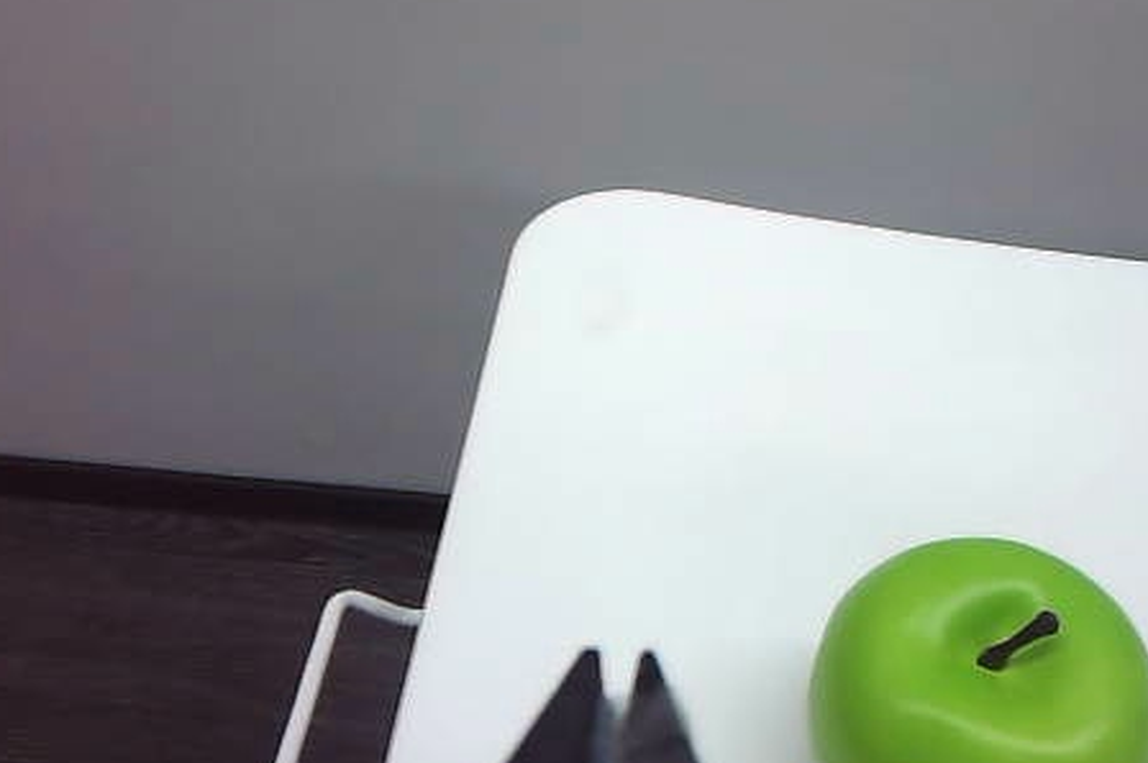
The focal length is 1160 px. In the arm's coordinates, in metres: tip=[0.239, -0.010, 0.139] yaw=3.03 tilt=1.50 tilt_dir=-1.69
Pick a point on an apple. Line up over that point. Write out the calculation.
Apple: pixel (985, 690)
Where the gripper would land: below the image
Gap right in the image ≈ 0.072 m
Gap up in the image ≈ 0.099 m
Image right, in the arm's axes = (cos(yaw), sin(yaw)) = (cos(3.03), sin(3.03)) = (-0.994, 0.111)
Image up, in the arm's axes = (-sin(yaw), cos(yaw)) = (-0.111, -0.994)
Move = gap right * image right + gap up * image up = 0.072 * (-0.994, 0.111) + 0.099 * (-0.111, -0.994) = (-0.083, -0.090) m
Goal = tip + move = (0.239, -0.010) + (-0.083, -0.090) = (0.156, -0.100) m
Length of the move = sqrt((-0.083)^2 + (-0.090)^2) = 0.122 m
Already lined up (within 0.02 m)? 0.122 >= 0.02, so no
